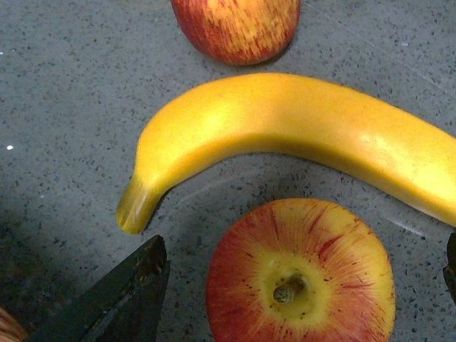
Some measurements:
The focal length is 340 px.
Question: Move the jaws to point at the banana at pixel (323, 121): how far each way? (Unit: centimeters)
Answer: 1.6 centimeters right, 1.1 centimeters up

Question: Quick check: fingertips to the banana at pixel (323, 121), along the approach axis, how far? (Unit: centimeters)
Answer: About 6.5 centimeters

